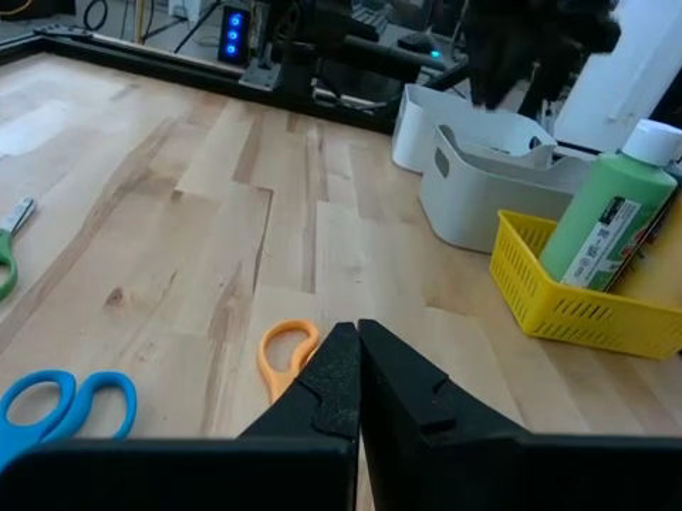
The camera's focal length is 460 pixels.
Of point (463, 308) and point (77, 320), which lies nearer to the camera?
point (77, 320)

Estimate the depth separation of point (313, 226) relative to point (516, 457). Use centimetres.
38.3 cm

i need the depth for point (348, 199)
Use centimetres.
48.9 cm

